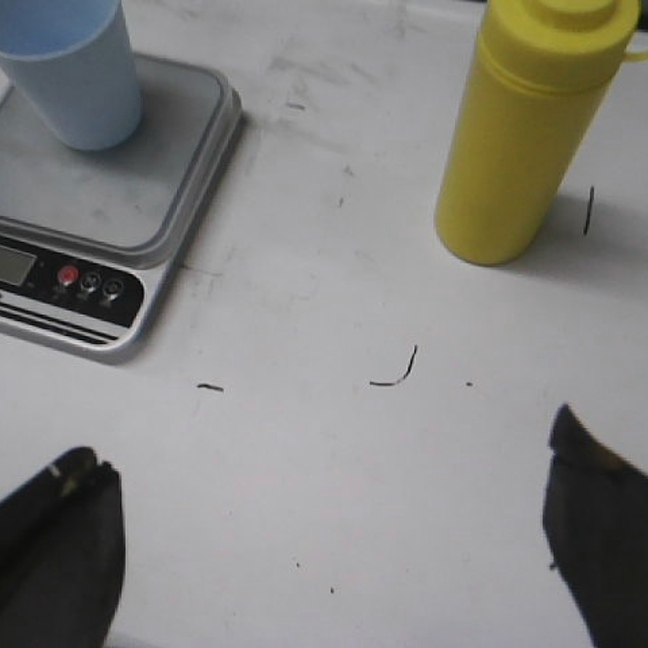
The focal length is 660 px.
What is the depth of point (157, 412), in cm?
37.4
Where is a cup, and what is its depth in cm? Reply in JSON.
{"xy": [96, 111], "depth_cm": 37.4}
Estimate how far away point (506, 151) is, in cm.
31.7
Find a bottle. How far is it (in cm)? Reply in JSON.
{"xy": [550, 54], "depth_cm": 26.7}
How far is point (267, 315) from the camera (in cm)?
40.0
